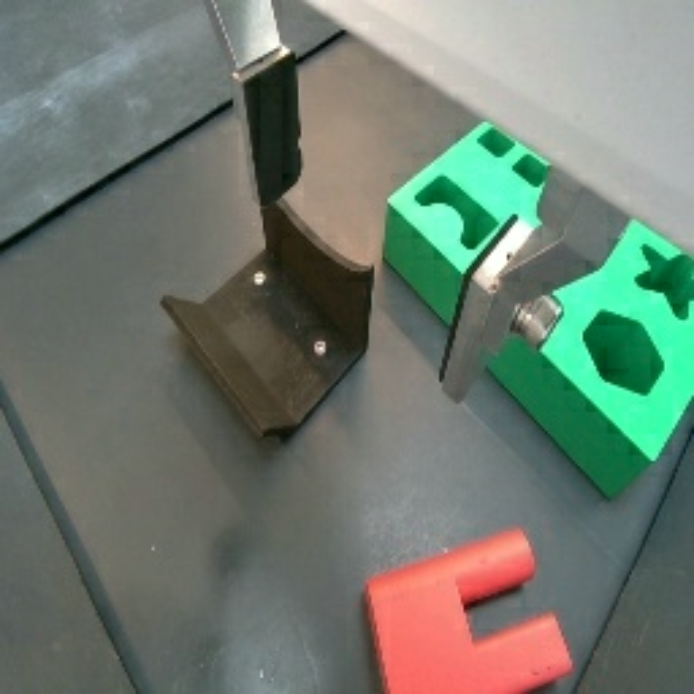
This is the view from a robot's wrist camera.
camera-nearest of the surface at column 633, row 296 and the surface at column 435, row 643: The surface at column 435, row 643.
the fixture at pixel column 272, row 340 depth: 338 millimeters.
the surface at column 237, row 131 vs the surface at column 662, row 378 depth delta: 192 millimeters.
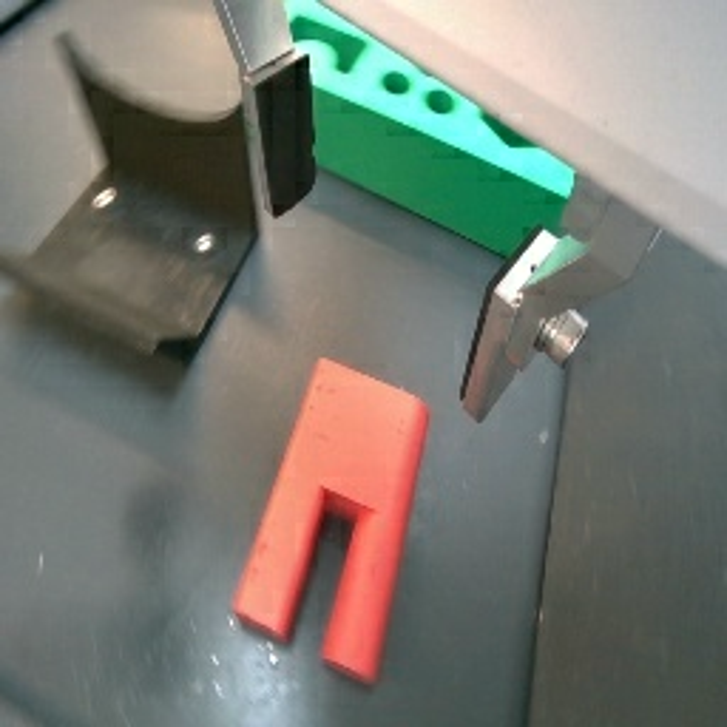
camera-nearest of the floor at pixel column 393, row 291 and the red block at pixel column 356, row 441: The red block.
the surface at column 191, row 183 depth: 285 millimeters.
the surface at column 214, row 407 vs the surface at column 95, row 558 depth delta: 37 millimeters.
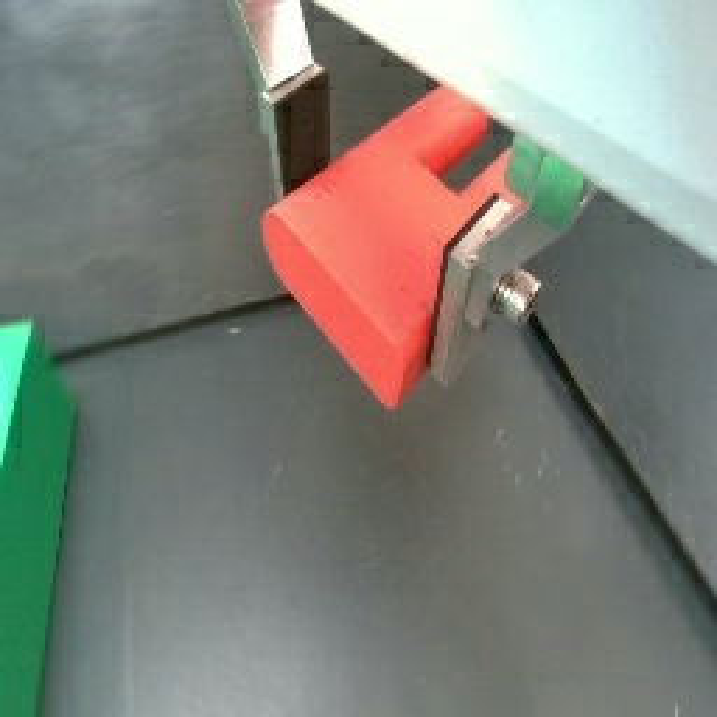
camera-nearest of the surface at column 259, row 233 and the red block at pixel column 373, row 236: The red block at pixel column 373, row 236.
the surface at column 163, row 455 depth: 231 millimeters.
